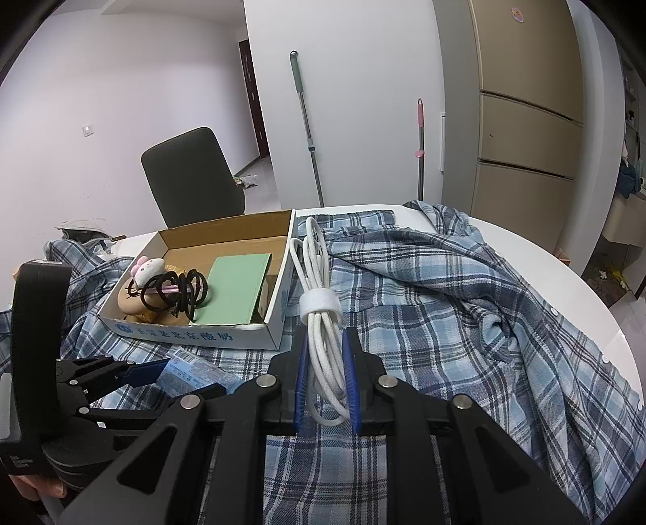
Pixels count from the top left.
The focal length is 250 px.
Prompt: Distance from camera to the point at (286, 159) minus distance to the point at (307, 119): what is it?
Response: It's 173 mm deeper.

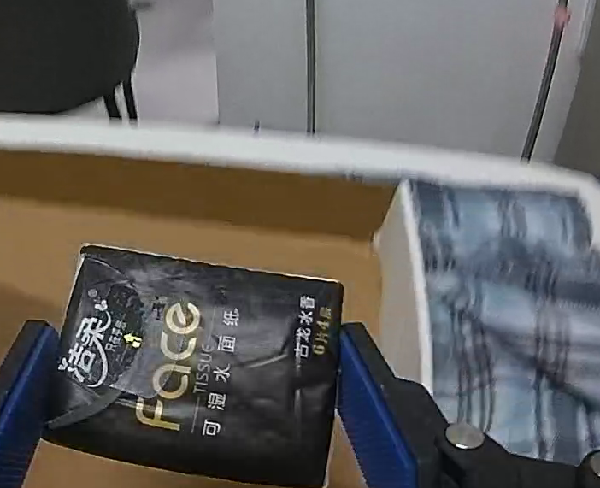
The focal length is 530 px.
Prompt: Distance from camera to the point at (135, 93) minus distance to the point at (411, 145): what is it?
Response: It's 549 mm deeper.

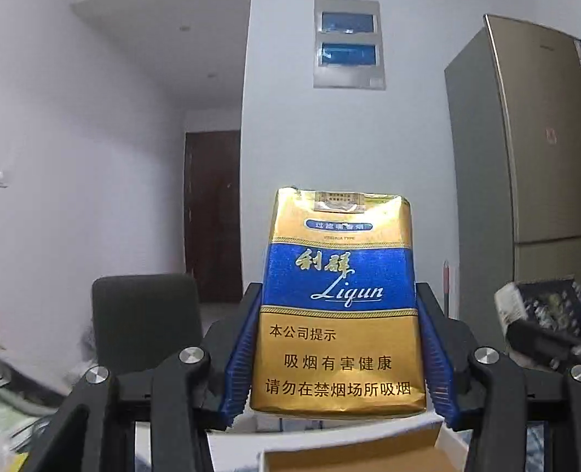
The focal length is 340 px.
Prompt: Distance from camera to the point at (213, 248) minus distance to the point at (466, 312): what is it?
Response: It's 2809 mm deeper.

